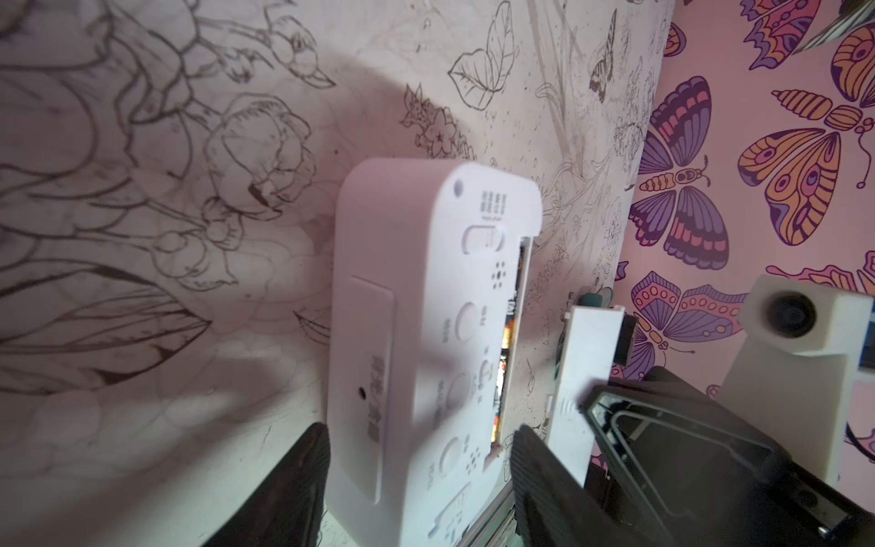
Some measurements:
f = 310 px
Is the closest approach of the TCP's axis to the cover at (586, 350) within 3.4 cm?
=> no
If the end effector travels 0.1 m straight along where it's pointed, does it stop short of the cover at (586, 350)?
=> no
